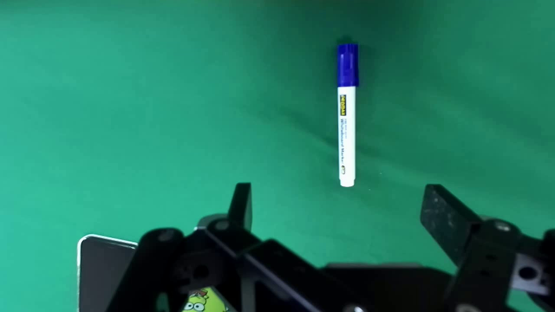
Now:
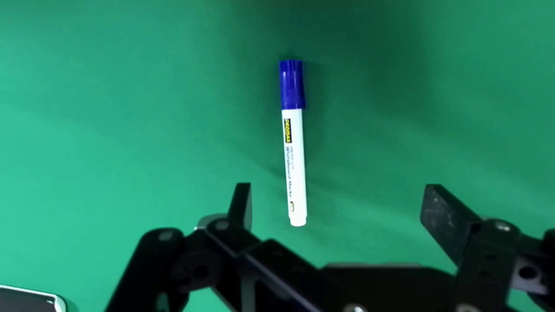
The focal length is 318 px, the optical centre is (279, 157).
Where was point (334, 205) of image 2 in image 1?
[378, 170]
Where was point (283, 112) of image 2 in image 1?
[339, 88]
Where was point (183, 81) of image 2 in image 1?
[254, 61]
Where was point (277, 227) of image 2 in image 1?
[326, 187]
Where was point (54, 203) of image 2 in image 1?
[139, 164]
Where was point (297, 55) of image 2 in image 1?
[353, 40]
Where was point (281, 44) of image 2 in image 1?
[340, 30]
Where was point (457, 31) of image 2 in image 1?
[496, 19]
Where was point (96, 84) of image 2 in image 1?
[179, 62]
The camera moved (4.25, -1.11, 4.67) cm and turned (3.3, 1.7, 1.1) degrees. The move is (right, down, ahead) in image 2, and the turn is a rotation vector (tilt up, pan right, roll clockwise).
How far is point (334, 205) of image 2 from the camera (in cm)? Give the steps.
Match in image 1: (378, 170)
Lens distortion: small
Corrected for the turn = (378, 170) rotated by (-3.3, -1.7, -1.1) degrees = (369, 186)
Parallax in x = 369 - 334 = 35 px
Pixels from centre = 369 - 279 = 90 px
Depth = (focal length * move right - pixels from centre * move ahead) / parallax = (318 * 4.25 - 90 * 4.67) / 35 = (1351.5 - 420.3) / 35 = 931.2 / 35 = 26.6 cm
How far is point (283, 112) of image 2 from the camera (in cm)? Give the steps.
Match in image 1: (339, 88)
Lens distortion: small
Corrected for the turn = (339, 88) rotated by (-3.3, -1.7, -1.1) degrees = (328, 106)
Parallax in x = 328 - 283 = 45 px
Pixels from centre = 328 - 279 = 49 px
Depth = (focal length * move right - pixels from centre * move ahead) / parallax = (318 * 4.25 - 49 * 4.67) / 45 = (1351.5 - 228.83) / 45 = 1122.67 / 45 = 24.9 cm
